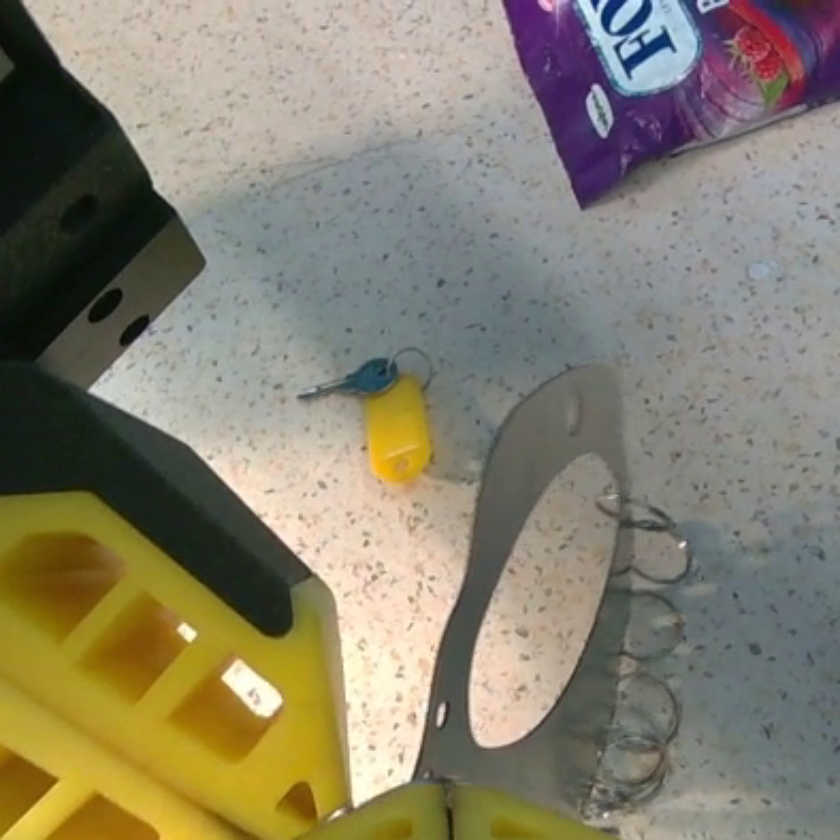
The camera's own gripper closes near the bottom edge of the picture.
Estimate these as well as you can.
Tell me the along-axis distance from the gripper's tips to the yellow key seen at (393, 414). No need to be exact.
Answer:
Something like 21 centimetres.
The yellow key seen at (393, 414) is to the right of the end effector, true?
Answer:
no
